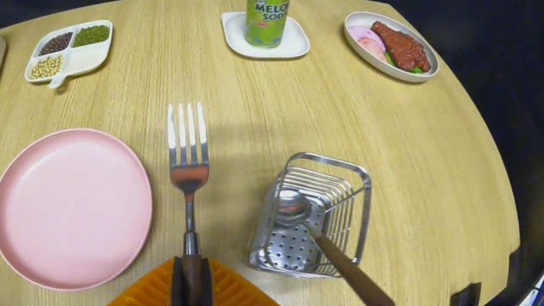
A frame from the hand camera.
So how far is the round wooden table near (411, 170) from the pink plate near (71, 206) in centimeters?
My estimate is 42.4 centimeters.
So how far is the point at (133, 144) from the point at (404, 77) in centimeters?
My estimate is 43.0 centimeters.
So how far is the point at (123, 9) from the point at (10, 135) in centimeters?
My estimate is 39.1 centimeters.
So how far is the point at (235, 223) from the point at (31, 203) in centimeters?
My estimate is 24.3 centimeters.
Given the pink plate near (71, 206) and the round wooden table near (411, 170), return the one closer to the camera.
Should be the pink plate.
I want the one farther from the camera, the point at (10, 135) or the point at (123, 9).
That's the point at (123, 9).
93 centimeters — is the point at (193, 12) closer than that to the camera? Write 1 for yes and 0 for no.
1
